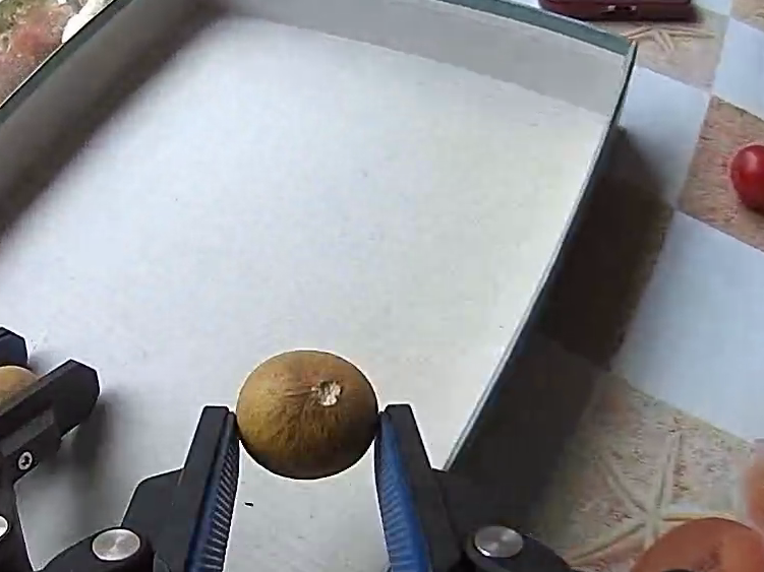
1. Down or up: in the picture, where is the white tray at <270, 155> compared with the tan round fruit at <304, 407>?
up
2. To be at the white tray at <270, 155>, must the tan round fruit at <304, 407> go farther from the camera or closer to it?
farther
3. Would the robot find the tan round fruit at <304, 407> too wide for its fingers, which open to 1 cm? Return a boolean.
True
